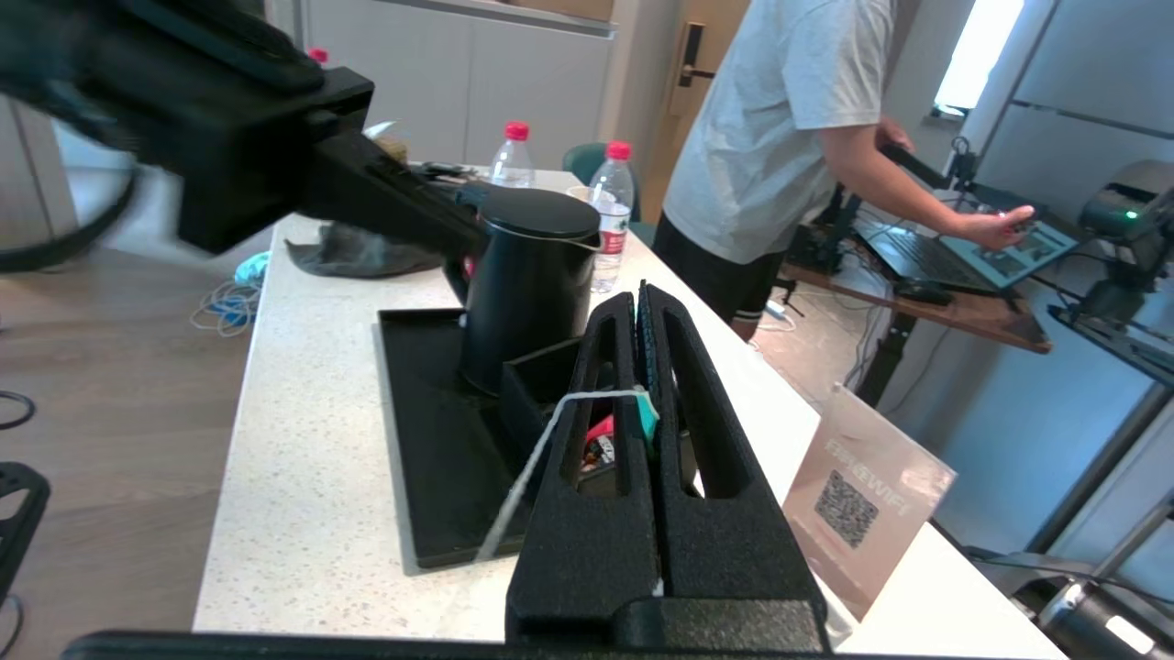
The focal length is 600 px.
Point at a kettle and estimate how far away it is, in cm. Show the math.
Pixel: (526, 284)
Endpoints: (468, 289), (588, 293)
Size in pixels = √((588 − 468)² + (293 − 289)²) = 120 px
True size ≈ 11.8 cm
Distance = focal length × true size / size in pixels = 600 × 11.8 / 120 = 59.0 cm
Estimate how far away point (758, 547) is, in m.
0.072
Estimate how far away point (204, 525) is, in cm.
140.1
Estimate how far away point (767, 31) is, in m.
1.078
